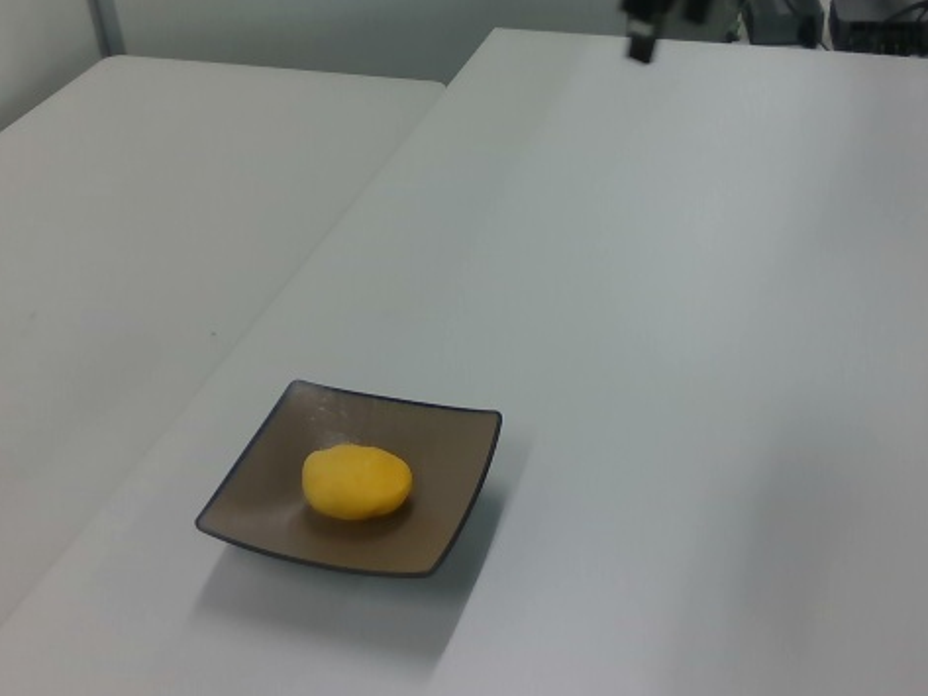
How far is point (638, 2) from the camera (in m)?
0.877
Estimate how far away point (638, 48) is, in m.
0.915
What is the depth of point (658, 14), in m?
0.888
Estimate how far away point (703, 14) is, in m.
0.975
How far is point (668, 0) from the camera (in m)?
0.885
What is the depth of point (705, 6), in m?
0.971
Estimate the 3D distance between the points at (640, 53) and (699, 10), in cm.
9.9
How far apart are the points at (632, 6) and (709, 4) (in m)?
0.122
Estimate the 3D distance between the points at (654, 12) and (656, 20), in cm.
2.2
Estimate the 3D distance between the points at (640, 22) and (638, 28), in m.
0.006
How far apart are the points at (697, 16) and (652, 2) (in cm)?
12.9
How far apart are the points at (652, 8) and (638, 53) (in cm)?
5.2
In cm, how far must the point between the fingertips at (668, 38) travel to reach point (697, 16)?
4.3
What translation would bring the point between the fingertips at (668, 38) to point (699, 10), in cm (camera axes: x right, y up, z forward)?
2.9, 2.7, 1.9
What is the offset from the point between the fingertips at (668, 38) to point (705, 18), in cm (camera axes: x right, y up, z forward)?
3.4, 2.1, 1.9
